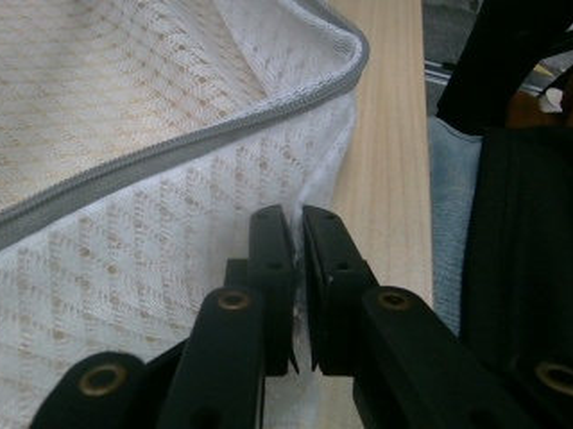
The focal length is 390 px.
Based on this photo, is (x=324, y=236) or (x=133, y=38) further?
(x=133, y=38)

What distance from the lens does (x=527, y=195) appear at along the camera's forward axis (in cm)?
20.1

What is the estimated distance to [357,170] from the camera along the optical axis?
140mm

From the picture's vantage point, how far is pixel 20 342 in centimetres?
8.3

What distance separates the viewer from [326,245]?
83 millimetres

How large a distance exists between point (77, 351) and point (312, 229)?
64 mm

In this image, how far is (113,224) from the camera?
8.9 centimetres

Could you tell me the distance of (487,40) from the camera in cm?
34.8

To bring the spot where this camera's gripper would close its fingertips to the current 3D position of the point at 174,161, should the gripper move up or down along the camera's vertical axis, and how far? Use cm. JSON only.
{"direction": "up", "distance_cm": 2.1}

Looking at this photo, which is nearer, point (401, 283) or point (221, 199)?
point (221, 199)

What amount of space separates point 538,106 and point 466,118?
0.059 meters

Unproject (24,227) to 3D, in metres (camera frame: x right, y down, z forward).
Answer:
(-0.060, 0.003, 0.084)

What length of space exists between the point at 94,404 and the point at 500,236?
187mm

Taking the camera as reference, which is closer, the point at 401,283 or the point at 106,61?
the point at 401,283

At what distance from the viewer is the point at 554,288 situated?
0.174m

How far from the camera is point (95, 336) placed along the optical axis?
0.300 ft

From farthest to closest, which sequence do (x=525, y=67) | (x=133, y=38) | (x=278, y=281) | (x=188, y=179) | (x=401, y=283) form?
(x=525, y=67) → (x=133, y=38) → (x=401, y=283) → (x=188, y=179) → (x=278, y=281)

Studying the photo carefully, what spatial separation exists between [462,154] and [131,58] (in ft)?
0.595

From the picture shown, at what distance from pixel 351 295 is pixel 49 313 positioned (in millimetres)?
69

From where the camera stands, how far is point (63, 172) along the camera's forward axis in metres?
0.145

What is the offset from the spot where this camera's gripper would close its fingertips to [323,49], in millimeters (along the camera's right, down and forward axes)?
(14, -70, 35)

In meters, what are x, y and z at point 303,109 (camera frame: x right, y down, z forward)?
(0.005, -0.030, 0.113)

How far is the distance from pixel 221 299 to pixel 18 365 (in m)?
0.056

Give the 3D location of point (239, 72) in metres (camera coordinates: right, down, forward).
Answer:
(-0.020, -0.060, 0.162)

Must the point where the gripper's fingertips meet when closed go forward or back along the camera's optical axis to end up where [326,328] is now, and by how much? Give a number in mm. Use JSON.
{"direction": "back", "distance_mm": 40}

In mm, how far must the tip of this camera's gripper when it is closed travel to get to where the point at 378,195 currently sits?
42

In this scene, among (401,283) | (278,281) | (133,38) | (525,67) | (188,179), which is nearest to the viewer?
(278,281)
